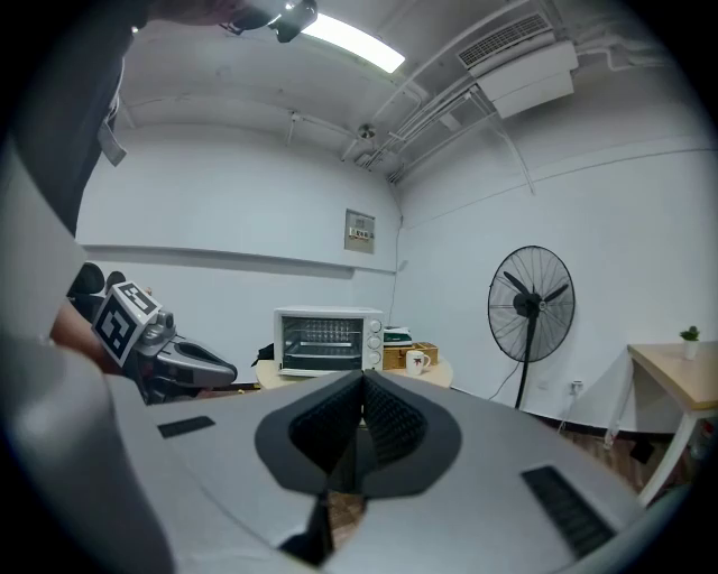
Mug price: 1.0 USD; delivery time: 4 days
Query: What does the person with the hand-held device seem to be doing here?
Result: Probably using grippers near a table with an oven
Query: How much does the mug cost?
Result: The mug costs 1.0 USD.
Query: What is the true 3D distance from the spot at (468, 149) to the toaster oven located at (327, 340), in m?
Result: 2.5
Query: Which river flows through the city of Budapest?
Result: The Danube flows through Budapest.
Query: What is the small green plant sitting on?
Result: The wooden table on the right
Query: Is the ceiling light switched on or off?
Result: Switched on
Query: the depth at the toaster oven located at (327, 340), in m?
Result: 0.9
